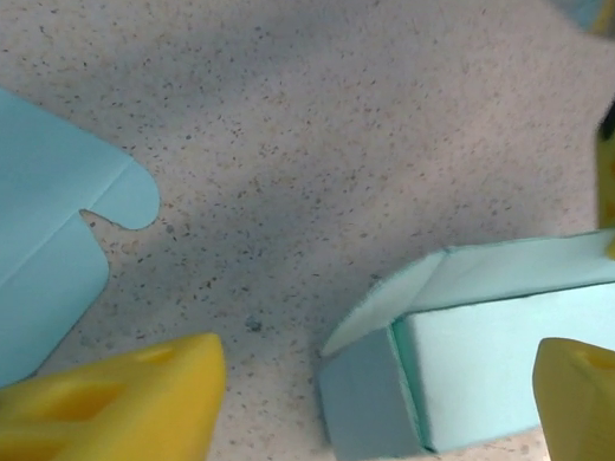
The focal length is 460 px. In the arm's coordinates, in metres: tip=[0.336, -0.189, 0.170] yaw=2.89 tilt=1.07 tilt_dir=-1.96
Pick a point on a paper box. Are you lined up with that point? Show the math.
Paper box: at (426, 372)
Going straight down, the gripper lands at: (303, 434)
Error right in the image ≈ 0.023 m
Error up in the image ≈ 0.006 m
Image right, in the arm's axes = (cos(yaw), sin(yaw)) = (cos(2.89), sin(2.89)) = (-0.969, 0.249)
Image up, in the arm's axes = (-sin(yaw), cos(yaw)) = (-0.249, -0.969)
Move = error right × image right + error up × image up = 0.023 × (-0.969, 0.249) + 0.006 × (-0.249, -0.969) = (-0.024, 0.000) m
Target = tip + move = (0.336, -0.189) + (-0.024, 0.000) = (0.312, -0.189) m
Distance to move = √((-0.024)² + 0.000²) = 0.024 m
Lined up (within 0.02 m)? 0.024 ≥ 0.02, so no
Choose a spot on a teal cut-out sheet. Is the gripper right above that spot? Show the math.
Teal cut-out sheet: at (56, 171)
Going straight down, the gripper lands at: (303, 434)
Error right in the image ≈ -0.149 m
Error up in the image ≈ 0.123 m
Image right, in the arm's axes = (cos(yaw), sin(yaw)) = (cos(2.89), sin(2.89)) = (-0.969, 0.249)
Image up, in the arm's axes = (-sin(yaw), cos(yaw)) = (-0.249, -0.969)
Move = error right × image right + error up × image up = -0.149 × (-0.969, 0.249) + 0.123 × (-0.249, -0.969) = (0.114, -0.156) m
Target = tip + move = (0.336, -0.189) + (0.114, -0.156) = (0.450, -0.345) m
Distance to move = √(0.114² + (-0.156)²) = 0.193 m
Lined up (within 0.02 m)? 0.193 ≥ 0.02, so no
